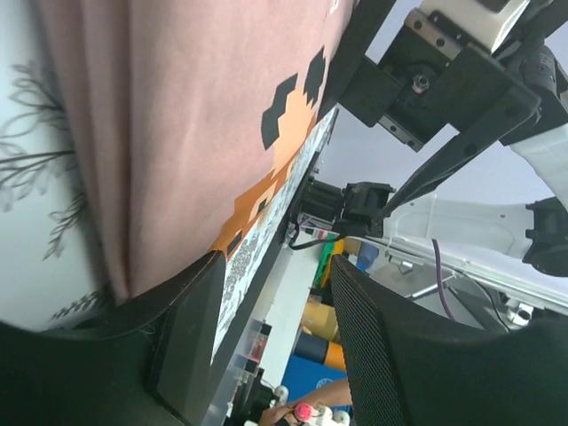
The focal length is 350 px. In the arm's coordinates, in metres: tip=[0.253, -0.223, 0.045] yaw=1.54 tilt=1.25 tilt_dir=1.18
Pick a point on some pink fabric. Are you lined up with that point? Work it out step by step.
Pink fabric: at (170, 82)
Spot straight below the gripper: (216, 238)
Error right in the picture: about 0.007 m, ignoring height (the point only appears left of the landing spot because of the viewpoint)
Error up in the picture: about 0.089 m
Picture right, in the arm's axes = (cos(yaw), sin(yaw)) = (cos(1.54), sin(1.54)) = (0.031, 1.000)
Picture up, in the arm's axes = (-sin(yaw), cos(yaw)) = (-1.000, 0.031)
Move = error right * picture right + error up * picture up = 0.007 * (0.031, 1.000) + 0.089 * (-1.000, 0.031) = (-0.089, 0.010) m
Target = tip + move = (0.253, -0.223) + (-0.089, 0.010) = (0.164, -0.213) m
Length of the move = sqrt((-0.089)^2 + 0.010^2) = 0.090 m
Lined up (within 0.02 m)? 0.090 >= 0.02, so no
